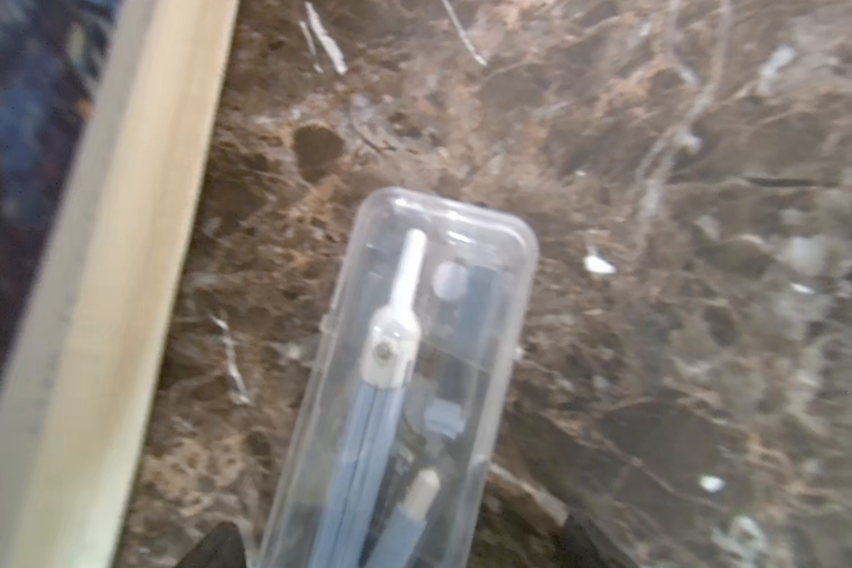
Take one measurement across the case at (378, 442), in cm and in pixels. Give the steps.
Real size: about 5.1 cm
Opposite edges: (297, 423), (486, 469)
Size in the image = sqrt((486 - 297)^2 + (469 - 423)^2) = 195 px
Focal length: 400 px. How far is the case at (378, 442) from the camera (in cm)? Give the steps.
Distance = focal length * real size / size in the image = 400 * 5.1 / 195 = 10.5 cm
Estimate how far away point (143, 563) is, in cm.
10.5
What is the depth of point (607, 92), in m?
0.112
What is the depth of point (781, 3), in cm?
11.1
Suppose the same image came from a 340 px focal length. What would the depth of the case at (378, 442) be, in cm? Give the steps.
Distance = focal length * real size / size in the image = 340 * 5.1 / 195 = 8.9 cm
